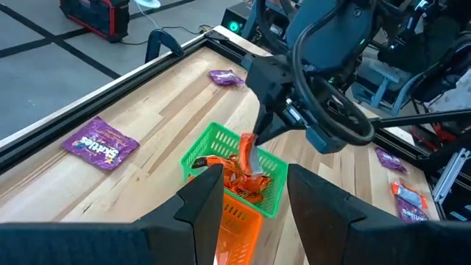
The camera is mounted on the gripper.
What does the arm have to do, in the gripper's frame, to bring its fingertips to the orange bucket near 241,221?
Left by 5 mm, down by 171 mm and forward by 174 mm.
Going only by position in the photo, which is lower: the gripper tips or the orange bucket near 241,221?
The orange bucket near 241,221.
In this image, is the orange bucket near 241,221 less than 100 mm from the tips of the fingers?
No.
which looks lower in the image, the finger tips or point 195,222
Point 195,222.
